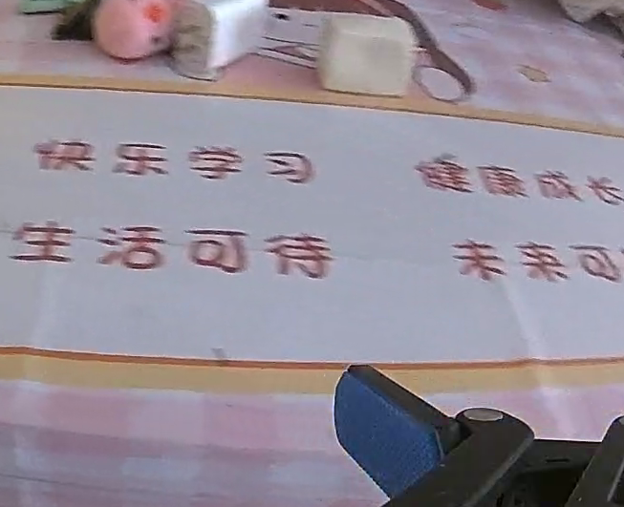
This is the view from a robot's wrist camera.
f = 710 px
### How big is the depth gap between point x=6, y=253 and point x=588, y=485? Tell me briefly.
With point x=588, y=485 set to zero depth, point x=6, y=253 sits at 19.9 centimetres.

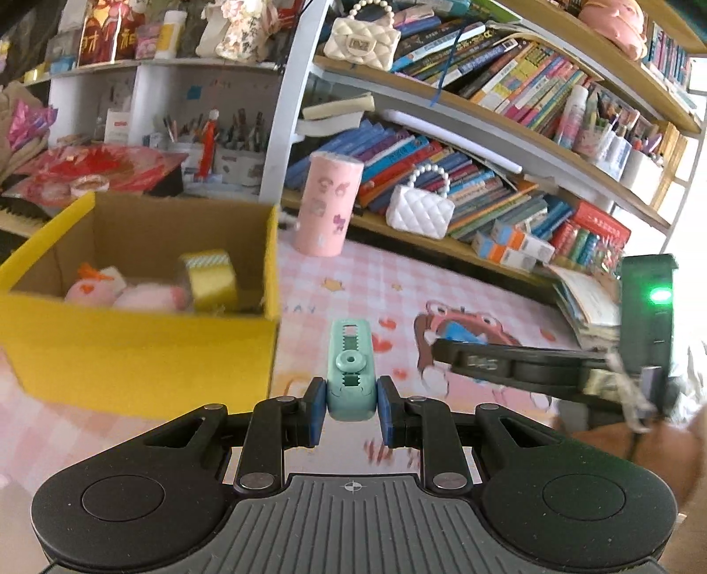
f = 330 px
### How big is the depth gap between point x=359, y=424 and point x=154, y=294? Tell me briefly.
With point x=154, y=294 set to zero depth, point x=359, y=424 sits at 5.1 centimetres.

